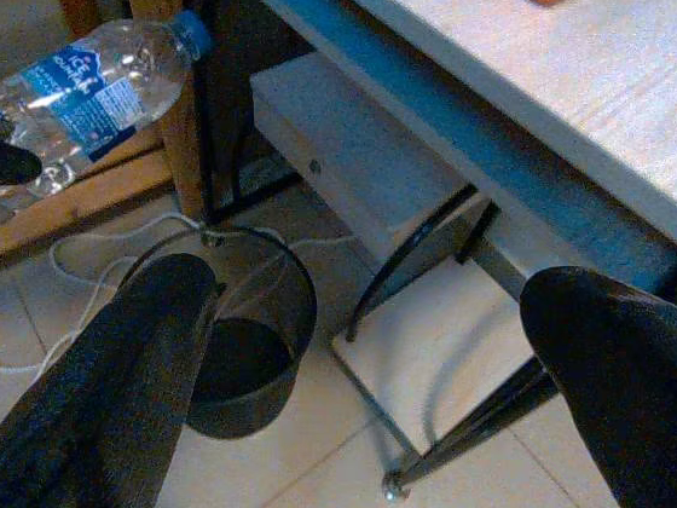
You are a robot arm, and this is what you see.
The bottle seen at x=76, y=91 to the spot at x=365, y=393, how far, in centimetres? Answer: Roughly 69.7 cm.
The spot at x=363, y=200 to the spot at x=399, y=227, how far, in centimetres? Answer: Roughly 5.7 cm.
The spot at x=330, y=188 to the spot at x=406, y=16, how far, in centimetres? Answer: Roughly 44.7 cm.
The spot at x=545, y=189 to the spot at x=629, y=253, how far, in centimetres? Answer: Roughly 4.5 cm.
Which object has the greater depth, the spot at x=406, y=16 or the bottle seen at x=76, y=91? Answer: The bottle seen at x=76, y=91.
